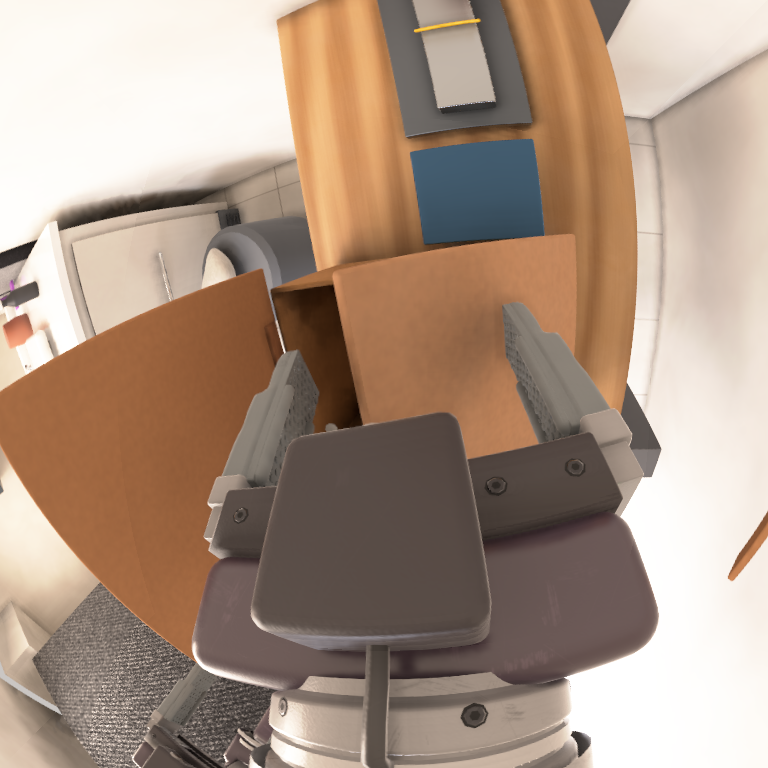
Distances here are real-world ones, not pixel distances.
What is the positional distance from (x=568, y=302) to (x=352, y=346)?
16.5 cm

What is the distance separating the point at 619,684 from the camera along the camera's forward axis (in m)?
0.647

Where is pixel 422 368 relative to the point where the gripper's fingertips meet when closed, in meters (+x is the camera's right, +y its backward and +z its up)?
(0.007, 0.015, -0.009)

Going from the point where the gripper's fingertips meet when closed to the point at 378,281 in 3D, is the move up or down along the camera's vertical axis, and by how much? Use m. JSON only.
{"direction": "up", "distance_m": 0.021}

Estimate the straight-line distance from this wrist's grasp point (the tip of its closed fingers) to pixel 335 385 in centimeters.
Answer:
27.2

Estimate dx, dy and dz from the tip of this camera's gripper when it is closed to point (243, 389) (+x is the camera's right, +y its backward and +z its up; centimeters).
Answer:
(-12.4, -10.3, -2.0)

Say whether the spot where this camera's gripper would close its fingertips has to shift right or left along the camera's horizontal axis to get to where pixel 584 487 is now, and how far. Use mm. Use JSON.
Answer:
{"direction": "right", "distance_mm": 31}

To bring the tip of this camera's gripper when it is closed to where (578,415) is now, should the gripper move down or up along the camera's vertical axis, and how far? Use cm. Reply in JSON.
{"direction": "down", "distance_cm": 2.4}

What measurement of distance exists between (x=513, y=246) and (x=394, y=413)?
0.342 feet

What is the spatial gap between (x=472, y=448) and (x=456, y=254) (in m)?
0.103

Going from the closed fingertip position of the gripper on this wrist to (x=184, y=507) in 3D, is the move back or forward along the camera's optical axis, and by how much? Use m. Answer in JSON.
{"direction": "forward", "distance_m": 0.024}

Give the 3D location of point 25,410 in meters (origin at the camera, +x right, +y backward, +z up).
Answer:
(-0.154, -0.087, -0.011)

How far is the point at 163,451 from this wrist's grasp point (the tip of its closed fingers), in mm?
153

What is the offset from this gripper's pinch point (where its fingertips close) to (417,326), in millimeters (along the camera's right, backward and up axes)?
(4, 23, 8)

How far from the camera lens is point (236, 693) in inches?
43.80

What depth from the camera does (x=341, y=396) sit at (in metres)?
0.435

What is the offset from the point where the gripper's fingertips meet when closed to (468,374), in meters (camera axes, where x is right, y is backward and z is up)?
(0.032, -0.004, -0.011)

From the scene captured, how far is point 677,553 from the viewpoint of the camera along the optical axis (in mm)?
622

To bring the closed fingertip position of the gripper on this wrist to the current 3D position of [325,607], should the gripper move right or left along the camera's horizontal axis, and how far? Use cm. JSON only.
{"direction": "left", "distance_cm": 1.6}

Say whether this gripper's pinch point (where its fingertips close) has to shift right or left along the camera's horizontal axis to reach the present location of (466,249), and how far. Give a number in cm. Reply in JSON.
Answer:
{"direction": "right", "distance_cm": 2.7}
